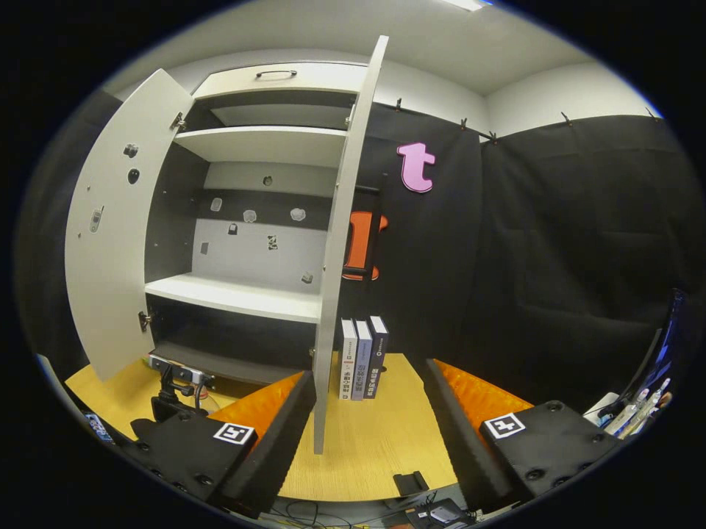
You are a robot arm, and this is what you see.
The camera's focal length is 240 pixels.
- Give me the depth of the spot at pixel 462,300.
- About 965 millimeters
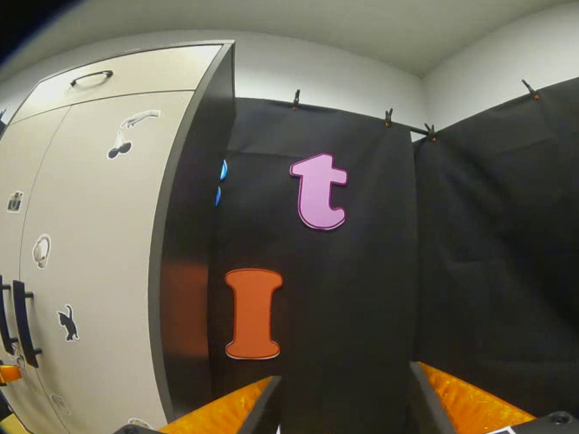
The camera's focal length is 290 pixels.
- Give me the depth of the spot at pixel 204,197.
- About 524 millimeters
